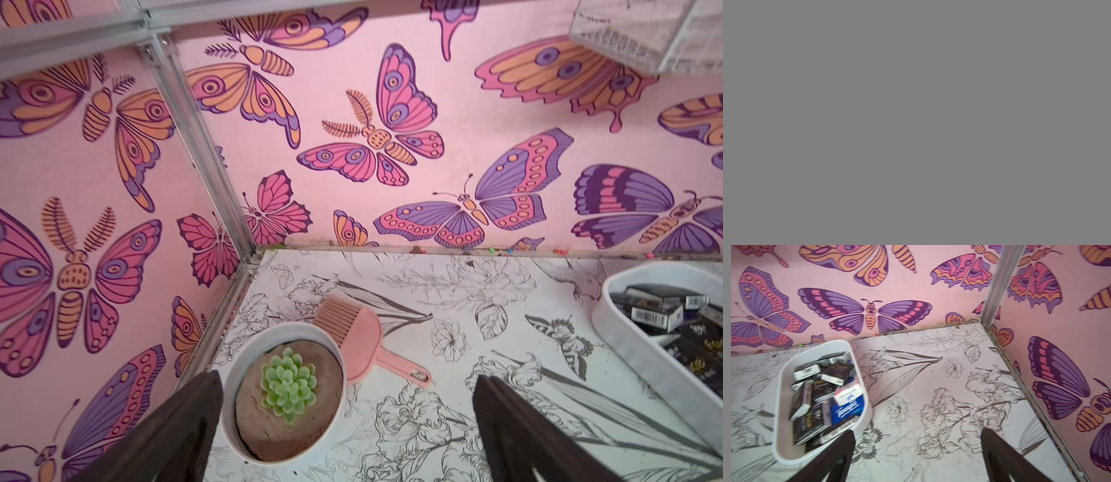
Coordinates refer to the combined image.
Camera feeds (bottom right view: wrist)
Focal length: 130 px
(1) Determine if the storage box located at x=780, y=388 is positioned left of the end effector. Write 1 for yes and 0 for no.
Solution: 1
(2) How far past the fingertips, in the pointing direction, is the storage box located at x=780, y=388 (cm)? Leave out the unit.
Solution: 16.5
